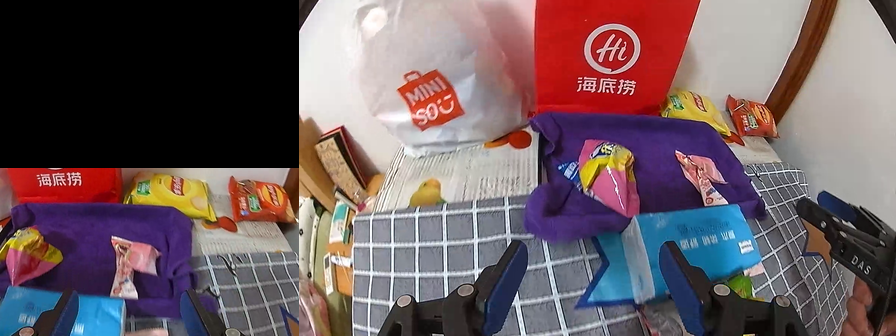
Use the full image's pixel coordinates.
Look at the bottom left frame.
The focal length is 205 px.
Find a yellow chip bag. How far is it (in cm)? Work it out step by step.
Position in the image: (172, 193)
Edges: (131, 184), (211, 203)
Span in the image = √((211 − 131)² + (203 − 184)²) = 82 px
Physical span ≈ 17.3 cm
Depth = focal length × physical span ÷ span in the image = 205 × 17.3 ÷ 82 = 43.2 cm
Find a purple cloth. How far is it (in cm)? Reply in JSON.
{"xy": [92, 227], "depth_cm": 38.3}
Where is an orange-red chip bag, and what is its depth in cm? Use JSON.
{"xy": [261, 200], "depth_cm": 39.9}
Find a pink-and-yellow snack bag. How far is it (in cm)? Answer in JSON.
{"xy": [29, 254], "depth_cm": 27.4}
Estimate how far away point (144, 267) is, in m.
0.286
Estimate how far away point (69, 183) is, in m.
0.365
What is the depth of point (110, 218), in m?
0.391
